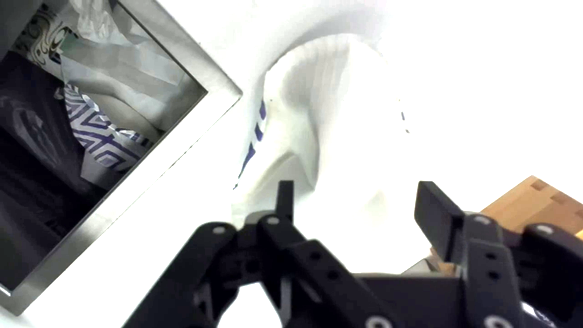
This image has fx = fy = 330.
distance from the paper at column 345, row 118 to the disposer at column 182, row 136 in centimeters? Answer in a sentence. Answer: The estimated distance from the disposer at column 182, row 136 to the paper at column 345, row 118 is 11.5 cm.
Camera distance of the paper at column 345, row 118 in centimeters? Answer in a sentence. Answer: From where the picture was taken, the paper at column 345, row 118 is about 21.9 cm away.
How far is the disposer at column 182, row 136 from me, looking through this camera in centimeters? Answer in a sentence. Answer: The photo places the disposer at column 182, row 136 at a depth of 23.6 cm.
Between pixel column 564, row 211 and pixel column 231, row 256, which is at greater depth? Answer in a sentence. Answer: Between pixel column 564, row 211 and pixel column 231, row 256, the greater distance from the camera belongs to pixel column 564, row 211.
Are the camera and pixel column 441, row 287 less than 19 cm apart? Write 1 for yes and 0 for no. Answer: 1
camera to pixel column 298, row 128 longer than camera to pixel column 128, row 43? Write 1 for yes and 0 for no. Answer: 0
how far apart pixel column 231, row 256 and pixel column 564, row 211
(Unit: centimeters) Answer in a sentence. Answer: The actual distance between pixel column 231, row 256 and pixel column 564, row 211 is close to 20.4 cm.
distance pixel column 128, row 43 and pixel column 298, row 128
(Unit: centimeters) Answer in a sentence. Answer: The straight-line distance between pixel column 128, row 43 and pixel column 298, row 128 is 25.8 cm.
